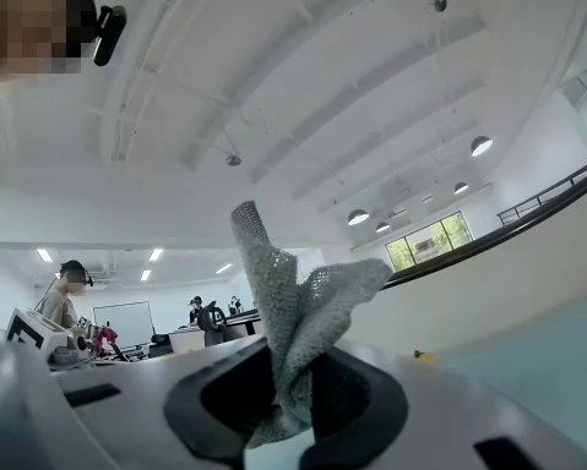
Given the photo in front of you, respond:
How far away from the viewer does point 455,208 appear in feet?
15.97

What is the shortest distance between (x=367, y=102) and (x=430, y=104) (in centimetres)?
162.6

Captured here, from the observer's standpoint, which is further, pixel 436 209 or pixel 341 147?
pixel 436 209

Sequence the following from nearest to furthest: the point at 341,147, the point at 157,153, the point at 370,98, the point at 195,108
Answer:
the point at 195,108 → the point at 157,153 → the point at 370,98 → the point at 341,147

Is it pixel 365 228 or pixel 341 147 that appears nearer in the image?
pixel 341 147

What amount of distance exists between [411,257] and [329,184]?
384.4cm

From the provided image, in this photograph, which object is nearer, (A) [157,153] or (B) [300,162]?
(A) [157,153]

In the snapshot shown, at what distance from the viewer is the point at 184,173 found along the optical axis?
2866mm

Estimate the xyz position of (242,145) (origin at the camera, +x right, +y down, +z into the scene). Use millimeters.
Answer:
(-873, -1532, 2898)

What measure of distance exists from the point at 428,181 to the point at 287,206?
4.68m

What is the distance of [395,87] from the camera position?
2499mm

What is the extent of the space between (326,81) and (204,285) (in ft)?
22.00

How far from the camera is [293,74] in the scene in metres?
2.06

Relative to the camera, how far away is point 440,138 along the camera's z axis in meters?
3.71

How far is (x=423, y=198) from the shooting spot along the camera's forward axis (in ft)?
16.85

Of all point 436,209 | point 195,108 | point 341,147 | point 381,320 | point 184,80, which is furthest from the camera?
point 436,209

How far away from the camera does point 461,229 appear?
15.841 ft

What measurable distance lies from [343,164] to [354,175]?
0.66 metres

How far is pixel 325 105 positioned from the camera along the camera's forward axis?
2739 millimetres

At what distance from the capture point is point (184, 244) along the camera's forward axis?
2.53 metres

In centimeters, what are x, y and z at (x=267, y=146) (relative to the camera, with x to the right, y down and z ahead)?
(-46.9, -162.2, 316.1)

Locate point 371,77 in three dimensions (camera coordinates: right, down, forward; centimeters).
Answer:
(127.8, -259.0, 235.7)

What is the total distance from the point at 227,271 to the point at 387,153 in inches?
234.06
